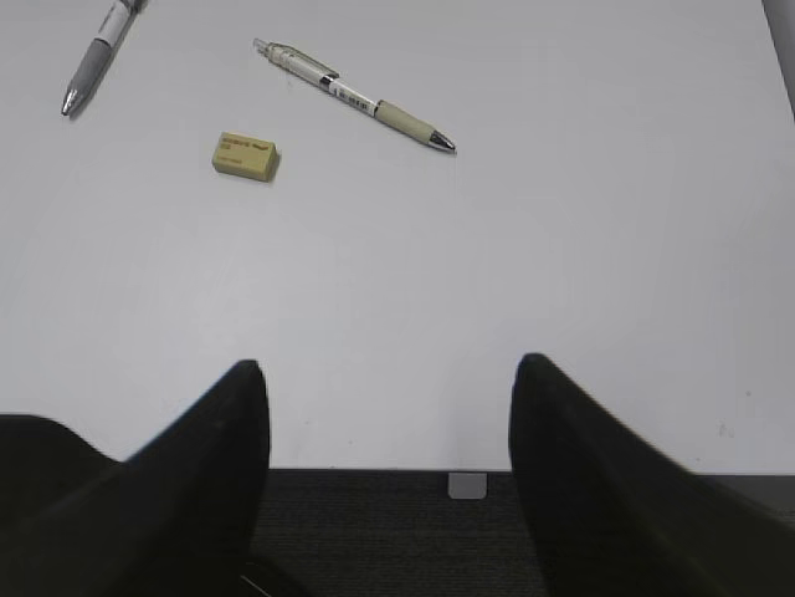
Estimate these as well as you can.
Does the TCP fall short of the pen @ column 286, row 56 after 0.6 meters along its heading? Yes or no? No.
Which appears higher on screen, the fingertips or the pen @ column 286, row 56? The pen @ column 286, row 56.
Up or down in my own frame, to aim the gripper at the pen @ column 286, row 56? Up.
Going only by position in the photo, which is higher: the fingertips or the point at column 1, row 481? The fingertips.
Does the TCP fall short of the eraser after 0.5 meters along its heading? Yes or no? No.
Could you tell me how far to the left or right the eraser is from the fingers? 0.083 meters to the left.
